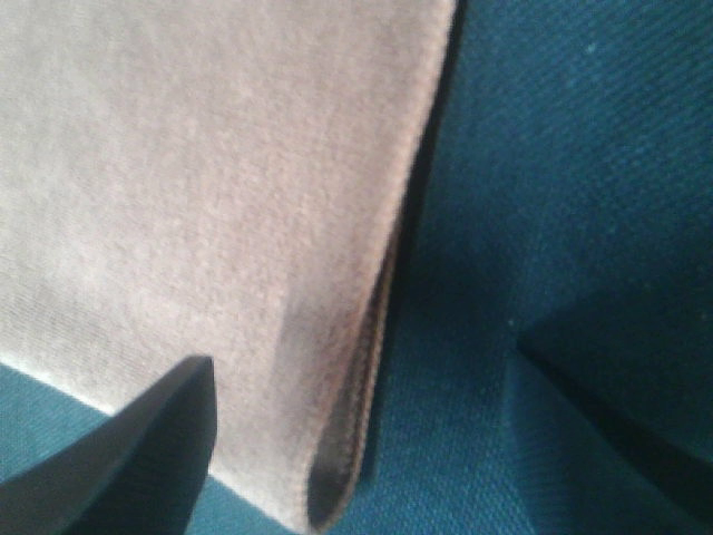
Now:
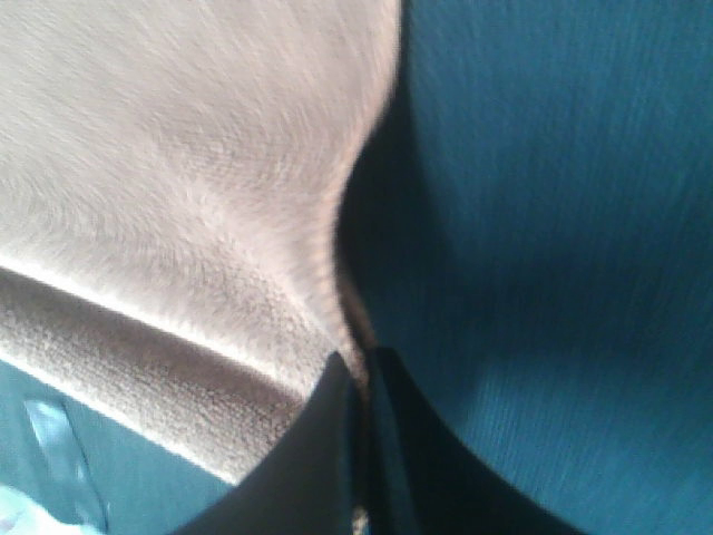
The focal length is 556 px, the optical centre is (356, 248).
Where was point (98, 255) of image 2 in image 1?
out of view
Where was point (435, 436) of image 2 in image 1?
on the gripper
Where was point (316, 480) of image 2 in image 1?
on the gripper
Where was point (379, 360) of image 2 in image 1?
on the gripper
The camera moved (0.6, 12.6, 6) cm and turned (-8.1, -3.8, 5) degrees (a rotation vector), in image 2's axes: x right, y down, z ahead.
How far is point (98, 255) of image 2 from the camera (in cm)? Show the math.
In image 1: out of view, so can't triangulate
Depth ≈ 17.2 cm
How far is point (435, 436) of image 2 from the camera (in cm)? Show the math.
In image 1: it moves with the camera, so can't triangulate
Depth ≈ 8.3 cm
